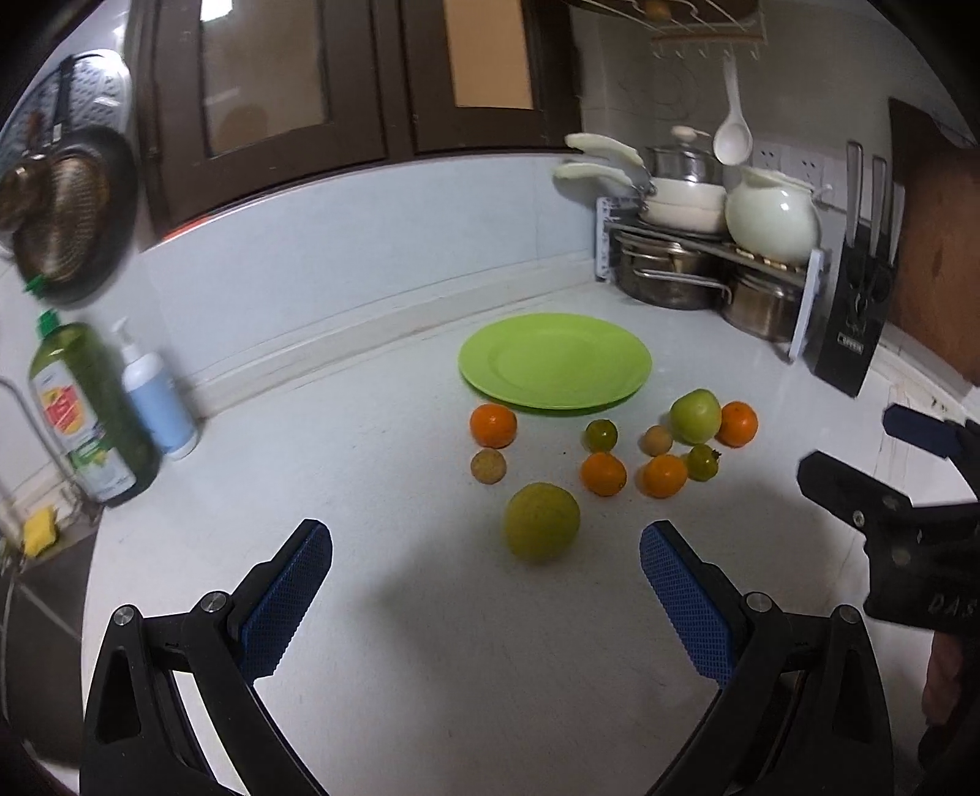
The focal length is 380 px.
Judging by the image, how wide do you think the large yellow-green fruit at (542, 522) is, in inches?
Around 1.9 in.
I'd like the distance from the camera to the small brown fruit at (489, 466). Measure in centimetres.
Around 29.0 cm.
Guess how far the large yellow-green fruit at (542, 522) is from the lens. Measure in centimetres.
Around 21.7 cm.
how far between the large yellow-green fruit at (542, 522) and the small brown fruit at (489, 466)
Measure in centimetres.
Around 8.3 cm.
